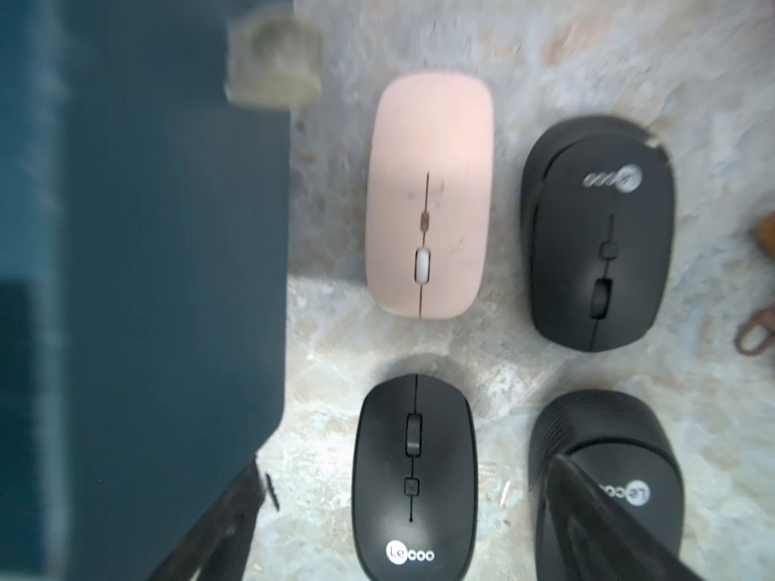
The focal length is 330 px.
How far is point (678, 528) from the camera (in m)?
0.133
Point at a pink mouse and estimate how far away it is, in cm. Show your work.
Location: (430, 201)
Opposite edges: (366, 190), (490, 199)
Size in pixels = sqrt((490 - 366)^2 + (199 - 190)^2) = 124 px
Real size: about 5.6 cm
Distance from the camera = focal length * real size / size in pixels = 330 * 5.6 / 124 = 14.9 cm
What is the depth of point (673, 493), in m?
0.130
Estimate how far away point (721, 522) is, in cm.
15.5
